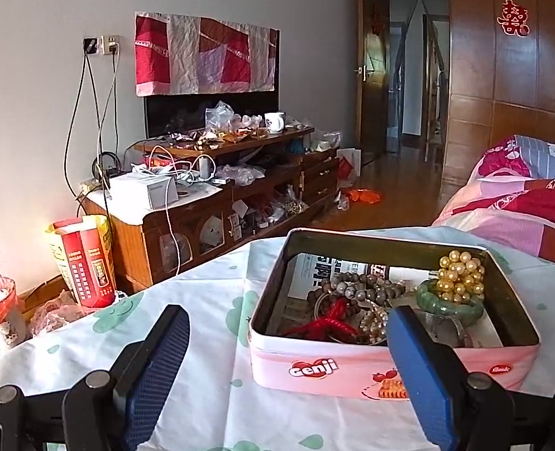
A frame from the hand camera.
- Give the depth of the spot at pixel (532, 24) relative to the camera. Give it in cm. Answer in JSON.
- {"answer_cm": 188.5}
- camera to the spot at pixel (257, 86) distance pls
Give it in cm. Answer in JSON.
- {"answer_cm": 176.2}
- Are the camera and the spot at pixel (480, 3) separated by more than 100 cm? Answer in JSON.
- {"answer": true}
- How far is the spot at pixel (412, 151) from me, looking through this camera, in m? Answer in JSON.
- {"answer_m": 3.988}
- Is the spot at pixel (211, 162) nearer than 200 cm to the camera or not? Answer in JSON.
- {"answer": true}
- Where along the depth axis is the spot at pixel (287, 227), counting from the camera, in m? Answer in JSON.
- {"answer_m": 1.770}
